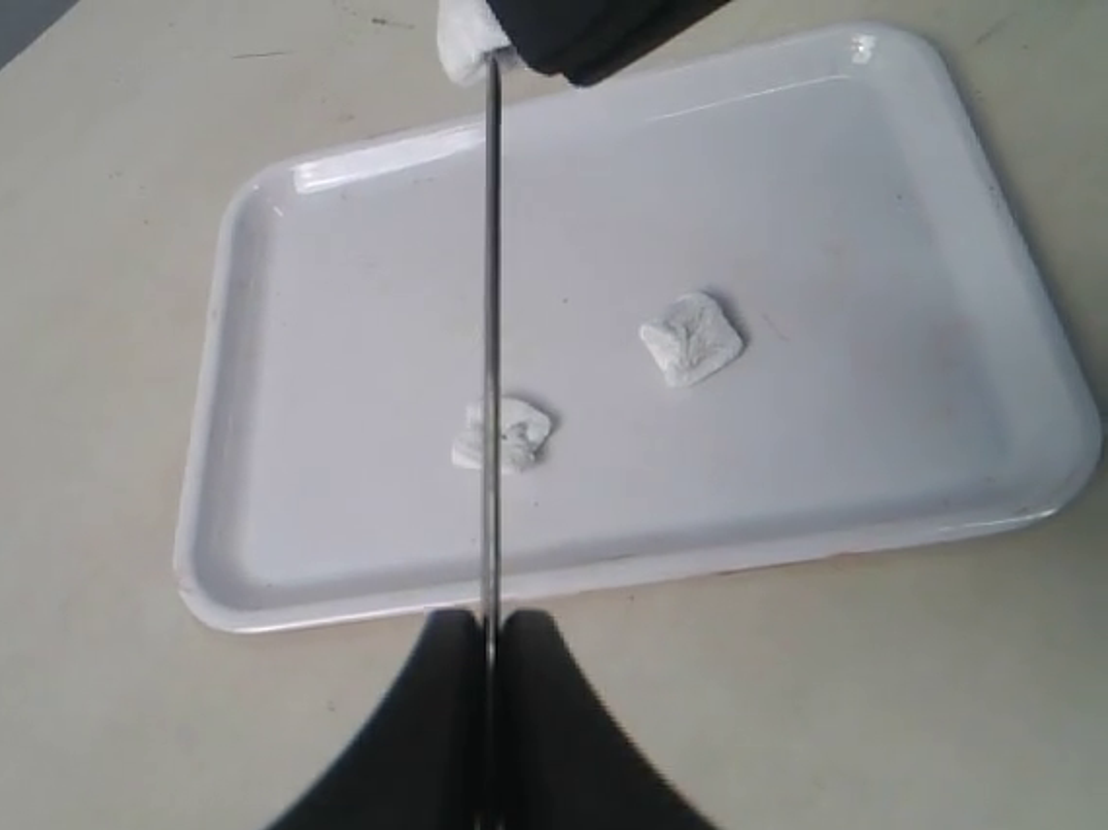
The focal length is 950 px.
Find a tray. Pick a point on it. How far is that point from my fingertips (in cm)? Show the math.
Where the fingertips would meet: pixel (496, 679), depth ≈ 12.0 cm
Tray: pixel (350, 273), depth ≈ 34.6 cm
Forward = object depth − fingertip depth = 34.6 − 12.0 = 22.6 cm
Right of the fingertips ≈ -4.9 cm
Down from the fingertips ≈ -8.6 cm
Straight-line distance = √(forward² + right² + down²) = √(22.6² + (-4.9)² + (-8.6)²) = 24.7 cm
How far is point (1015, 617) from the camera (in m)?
0.235
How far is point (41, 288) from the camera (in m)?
0.389
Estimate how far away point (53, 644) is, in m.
0.303
